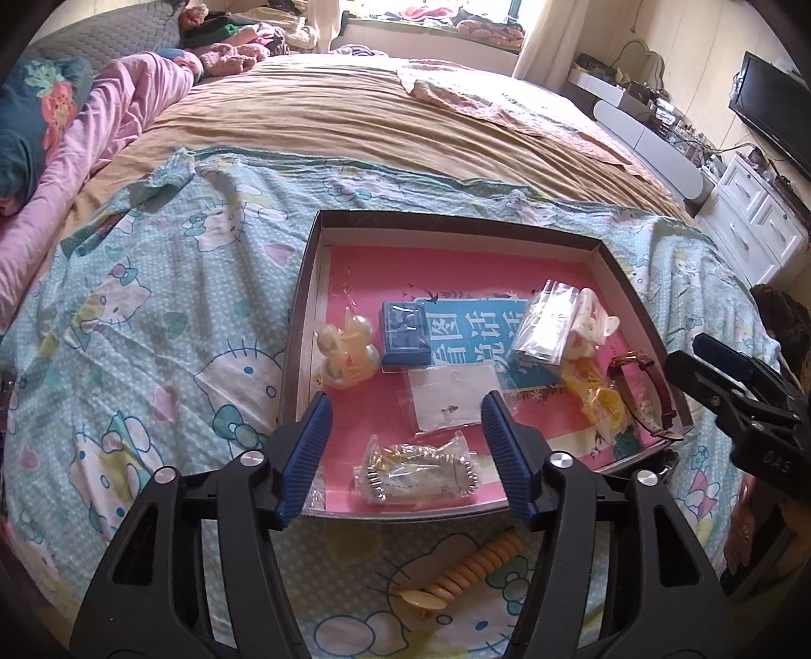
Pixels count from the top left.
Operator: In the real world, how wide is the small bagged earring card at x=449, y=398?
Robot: 3.9 cm
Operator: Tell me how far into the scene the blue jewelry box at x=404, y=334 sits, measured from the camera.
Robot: 19.5 cm
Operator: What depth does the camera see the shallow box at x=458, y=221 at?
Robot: 27.1 cm
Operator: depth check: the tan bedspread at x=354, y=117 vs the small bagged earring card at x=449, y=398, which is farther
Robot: the tan bedspread
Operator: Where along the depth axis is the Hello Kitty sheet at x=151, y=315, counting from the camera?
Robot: 20.4 cm
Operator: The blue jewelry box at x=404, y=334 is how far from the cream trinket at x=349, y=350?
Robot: 3.7 cm
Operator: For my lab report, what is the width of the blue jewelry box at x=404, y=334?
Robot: 2.8 cm
